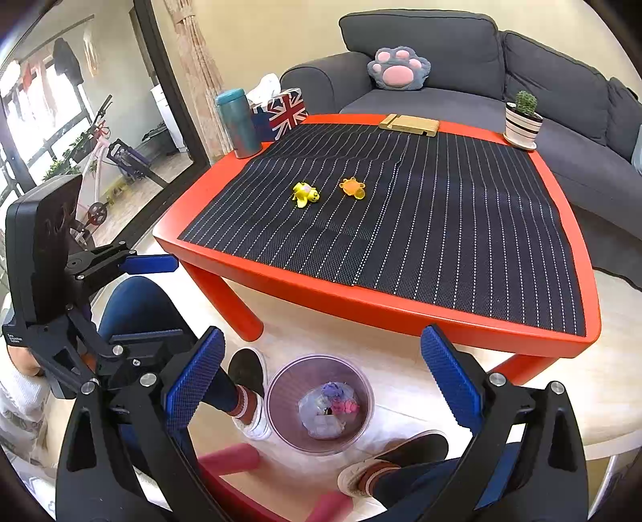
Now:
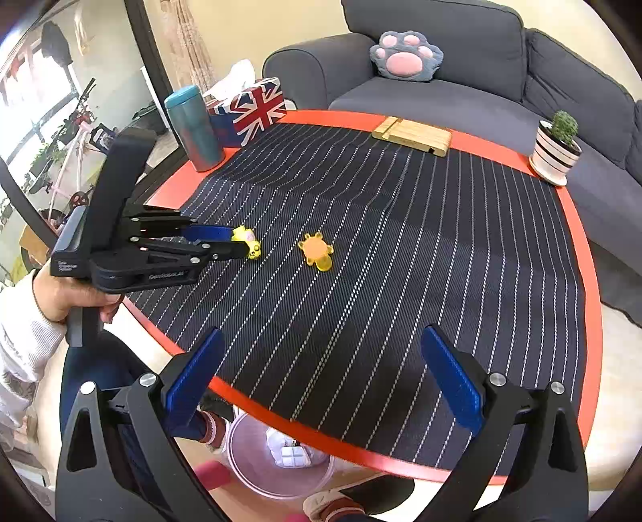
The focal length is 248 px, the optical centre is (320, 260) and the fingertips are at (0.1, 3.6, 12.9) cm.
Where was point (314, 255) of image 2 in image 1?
[352, 189]
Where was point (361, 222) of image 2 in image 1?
[381, 171]
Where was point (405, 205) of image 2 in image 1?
[409, 164]
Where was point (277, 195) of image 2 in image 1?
[316, 163]
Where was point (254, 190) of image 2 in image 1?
[297, 161]
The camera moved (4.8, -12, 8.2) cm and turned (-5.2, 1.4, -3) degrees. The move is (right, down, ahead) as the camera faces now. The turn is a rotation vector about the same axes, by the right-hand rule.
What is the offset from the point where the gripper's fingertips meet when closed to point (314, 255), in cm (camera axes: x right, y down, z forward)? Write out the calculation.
Match in image 1: (352, 189)
Lens distortion: small
Without the rotation = (352, 189) rotated by (5.2, -1.4, 3) degrees = (351, 166)
Parallax in y = 166 - 255 = -89 px
Pixels from centre = 166 - 260 = -94 px
Depth = (focal length · move down - pixels from centre · move ahead) / parallax = (248 · (-12) - (-94) · 8.2) / (-89) = (-2976 - (-770.8)) / (-89) = -2205.2 / (-89) = 24.8 cm
Right of the camera = (x - centre x) · depth / focal length = (314 - 320) · 24.8 / 248 = -0.6 cm
Down from the camera = (y - centre y) · depth / focal length = (255 - 260) · 24.8 / 248 = -0.5 cm
From the fingertips = (right, down, depth) - fingertips = (-0.6, -0.5, 24.8) - (0.1, 3.6, 12.9) = (-0.7, -4.1, 11.9) cm
Between the fingers? no
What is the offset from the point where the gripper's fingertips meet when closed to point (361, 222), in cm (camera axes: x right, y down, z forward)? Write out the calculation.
Match in image 1: (381, 171)
Lens distortion: too large to triangulate
Depth ≈ 26.2 cm
Right of the camera = (x - centre x) · depth / focal length = (361 - 320) · 26.2 / 248 = 4.3 cm
Down from the camera = (y - centre y) · depth / focal length = (222 - 260) · 26.2 / 248 = -4.0 cm
From the fingertips = (right, down, depth) - fingertips = (4.3, -4.0, 26.2) - (0.1, 3.6, 12.9) = (4.2, -7.6, 13.3) cm
Between the fingers? no
